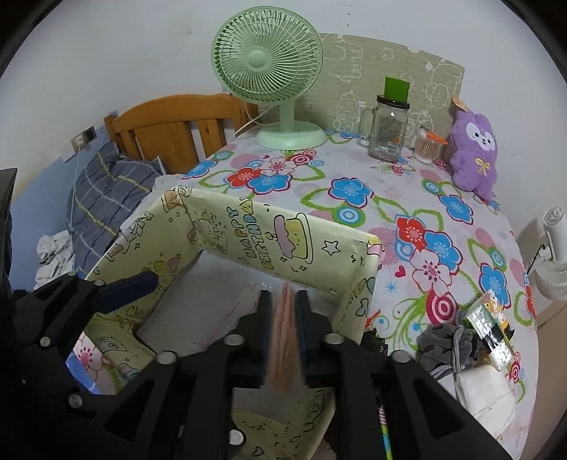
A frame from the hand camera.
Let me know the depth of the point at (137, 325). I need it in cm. 18.0 cm.
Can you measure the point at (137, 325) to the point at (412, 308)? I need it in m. 0.296 m.
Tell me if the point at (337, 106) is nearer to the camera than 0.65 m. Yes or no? Yes.
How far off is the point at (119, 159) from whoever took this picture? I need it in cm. 85.3 cm.
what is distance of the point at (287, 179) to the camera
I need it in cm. 37.2 cm.
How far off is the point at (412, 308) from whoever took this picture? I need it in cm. 20.2 cm.
